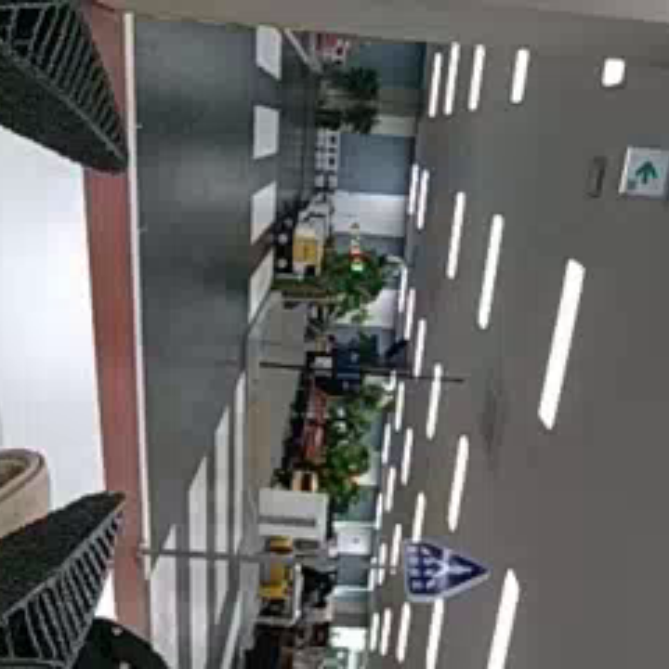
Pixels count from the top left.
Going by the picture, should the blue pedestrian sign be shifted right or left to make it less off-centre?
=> left
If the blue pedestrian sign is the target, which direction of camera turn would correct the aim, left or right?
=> right
